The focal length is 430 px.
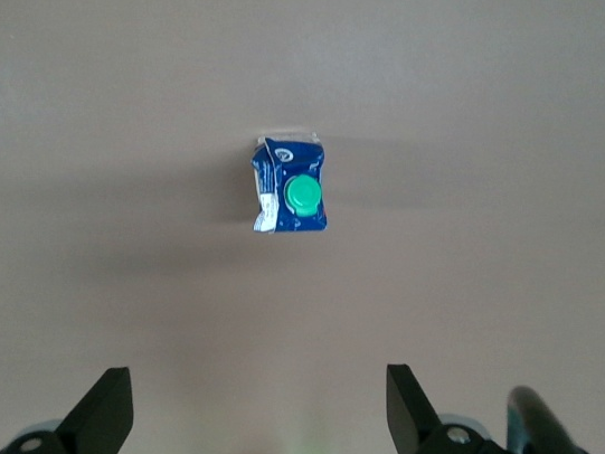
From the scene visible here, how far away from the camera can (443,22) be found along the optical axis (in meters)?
0.53

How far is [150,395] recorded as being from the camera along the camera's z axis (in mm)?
648

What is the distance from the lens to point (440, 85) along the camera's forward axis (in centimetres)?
54.9

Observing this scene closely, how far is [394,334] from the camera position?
0.64m

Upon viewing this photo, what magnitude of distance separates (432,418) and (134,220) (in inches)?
21.01

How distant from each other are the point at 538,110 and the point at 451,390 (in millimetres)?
421

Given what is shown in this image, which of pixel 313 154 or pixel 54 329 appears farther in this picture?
pixel 54 329

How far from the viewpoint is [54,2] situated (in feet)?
1.65

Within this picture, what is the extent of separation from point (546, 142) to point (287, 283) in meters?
0.39

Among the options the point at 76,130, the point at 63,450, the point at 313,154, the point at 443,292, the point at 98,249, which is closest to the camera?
the point at 63,450

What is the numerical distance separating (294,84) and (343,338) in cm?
36.1

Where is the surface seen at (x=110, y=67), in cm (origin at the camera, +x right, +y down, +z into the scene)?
(-24.1, -19.9, 52.5)

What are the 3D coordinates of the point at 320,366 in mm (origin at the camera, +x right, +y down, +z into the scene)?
(26, 206, 647)

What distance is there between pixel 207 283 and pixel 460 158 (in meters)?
0.38

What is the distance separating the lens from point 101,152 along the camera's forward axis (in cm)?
55.2

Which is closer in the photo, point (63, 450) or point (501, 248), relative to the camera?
point (63, 450)

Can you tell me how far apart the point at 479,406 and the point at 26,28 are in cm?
81.9

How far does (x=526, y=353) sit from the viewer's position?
0.66m

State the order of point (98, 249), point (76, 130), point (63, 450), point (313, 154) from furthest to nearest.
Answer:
point (98, 249)
point (76, 130)
point (313, 154)
point (63, 450)

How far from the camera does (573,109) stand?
564 mm

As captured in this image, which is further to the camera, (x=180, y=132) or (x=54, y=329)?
(x=54, y=329)

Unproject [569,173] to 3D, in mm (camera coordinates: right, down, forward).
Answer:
(358, -71, 586)

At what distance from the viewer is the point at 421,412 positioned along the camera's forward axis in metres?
0.12
